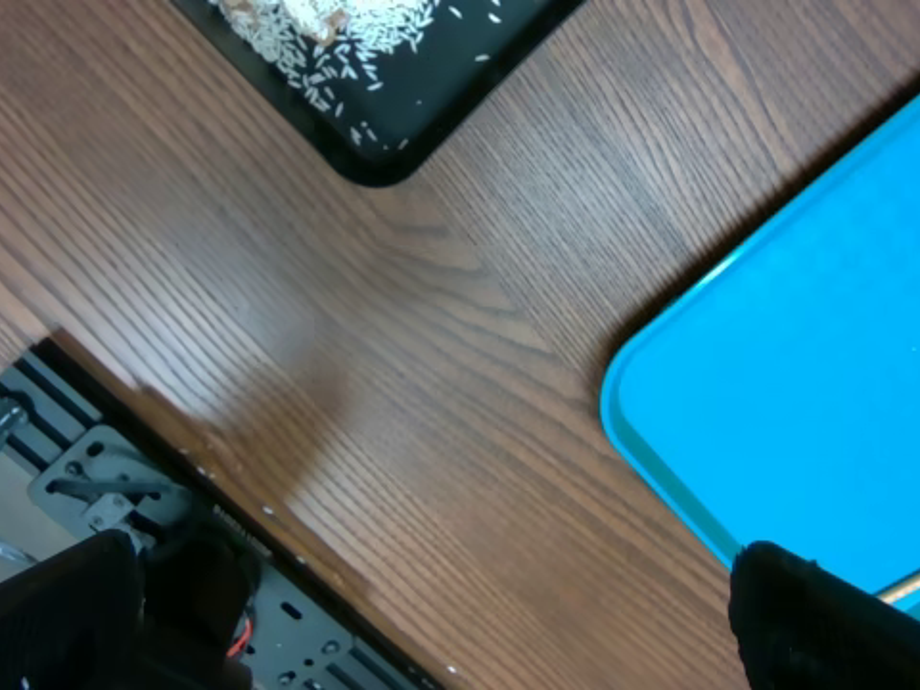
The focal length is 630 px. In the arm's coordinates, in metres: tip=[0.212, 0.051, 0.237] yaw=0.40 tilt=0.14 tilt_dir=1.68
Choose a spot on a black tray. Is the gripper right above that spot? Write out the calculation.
Black tray: at (434, 77)
Spot straight below the gripper: (420, 262)
Gap right in the image ≈ 0.007 m
Gap up in the image ≈ 0.091 m
Image right, in the arm's axes = (cos(yaw), sin(yaw)) = (cos(0.40), sin(0.40)) = (0.921, 0.389)
Image up, in the arm's axes = (-sin(yaw), cos(yaw)) = (-0.389, 0.921)
Move = gap right * image right + gap up * image up = 0.007 * (0.921, 0.389) + 0.091 * (-0.389, 0.921) = (-0.029, 0.087) m
Target = tip + move = (0.212, 0.051) + (-0.029, 0.087) = (0.183, 0.138) m
Distance to move = sqrt((-0.029)^2 + 0.087^2) = 0.092 m
Lined up (within 0.02 m)? 0.092 >= 0.02, so no
